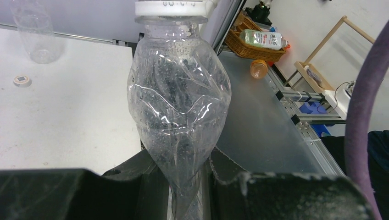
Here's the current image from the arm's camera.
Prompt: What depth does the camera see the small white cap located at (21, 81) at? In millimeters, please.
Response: The distance from the camera to the small white cap located at (21, 81) is 440 mm.

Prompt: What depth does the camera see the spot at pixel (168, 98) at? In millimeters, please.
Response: The distance from the camera to the spot at pixel (168, 98) is 81 mm.

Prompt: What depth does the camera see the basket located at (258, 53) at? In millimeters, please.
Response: The distance from the camera to the basket located at (258, 53) is 870 mm.

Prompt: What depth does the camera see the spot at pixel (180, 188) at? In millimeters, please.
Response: The distance from the camera to the spot at pixel (180, 188) is 87 mm.

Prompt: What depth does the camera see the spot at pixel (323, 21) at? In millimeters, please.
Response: The distance from the camera to the spot at pixel (323, 21) is 2034 mm.

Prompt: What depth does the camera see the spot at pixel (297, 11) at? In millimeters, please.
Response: The distance from the camera to the spot at pixel (297, 11) is 2274 mm.

